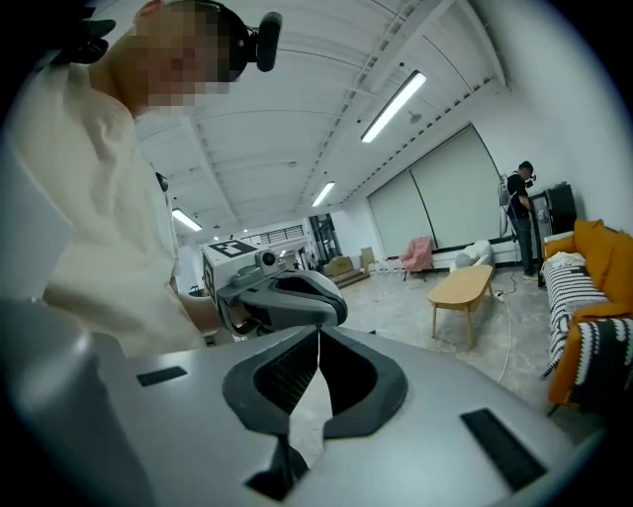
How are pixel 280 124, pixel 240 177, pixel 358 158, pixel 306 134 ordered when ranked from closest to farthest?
1. pixel 280 124
2. pixel 306 134
3. pixel 240 177
4. pixel 358 158

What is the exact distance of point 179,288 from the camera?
3.357m

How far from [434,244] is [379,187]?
2.201 m

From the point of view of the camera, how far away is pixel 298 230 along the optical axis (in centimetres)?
550.6

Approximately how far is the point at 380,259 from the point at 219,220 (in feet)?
16.296

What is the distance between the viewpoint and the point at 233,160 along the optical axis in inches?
75.15

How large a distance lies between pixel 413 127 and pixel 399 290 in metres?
3.250

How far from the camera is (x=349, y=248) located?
6.007 meters

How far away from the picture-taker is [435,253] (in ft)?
9.751

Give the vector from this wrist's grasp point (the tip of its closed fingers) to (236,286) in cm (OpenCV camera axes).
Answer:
(-8.0, -1.7, 4.3)

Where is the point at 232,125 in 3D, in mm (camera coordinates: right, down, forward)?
(-1012, -1543, 1318)

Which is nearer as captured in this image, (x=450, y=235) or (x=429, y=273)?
(x=450, y=235)

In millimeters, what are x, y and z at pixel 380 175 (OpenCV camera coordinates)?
(1739, -2162, 3685)

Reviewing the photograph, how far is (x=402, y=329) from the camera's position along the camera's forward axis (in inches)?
61.44

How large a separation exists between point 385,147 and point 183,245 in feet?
18.832

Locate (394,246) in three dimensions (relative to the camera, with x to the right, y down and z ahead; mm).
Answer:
(2324, -238, 4235)

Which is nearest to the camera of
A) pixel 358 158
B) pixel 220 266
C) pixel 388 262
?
pixel 220 266

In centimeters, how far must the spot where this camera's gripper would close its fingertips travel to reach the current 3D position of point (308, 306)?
1.4

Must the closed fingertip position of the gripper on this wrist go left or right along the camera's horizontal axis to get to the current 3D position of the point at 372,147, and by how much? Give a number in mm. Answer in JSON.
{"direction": "right", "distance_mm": 1109}

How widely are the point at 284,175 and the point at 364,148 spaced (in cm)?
170.3

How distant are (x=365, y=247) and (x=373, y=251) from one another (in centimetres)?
40.4

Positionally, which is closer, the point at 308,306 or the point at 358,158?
the point at 308,306

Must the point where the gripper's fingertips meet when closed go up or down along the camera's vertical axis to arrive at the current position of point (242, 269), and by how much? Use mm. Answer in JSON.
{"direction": "up", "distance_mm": 34}

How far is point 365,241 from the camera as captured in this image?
17.120 feet

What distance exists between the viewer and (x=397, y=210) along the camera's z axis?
379.2cm

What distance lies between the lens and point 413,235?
351.4cm

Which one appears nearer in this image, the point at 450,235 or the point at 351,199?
the point at 450,235
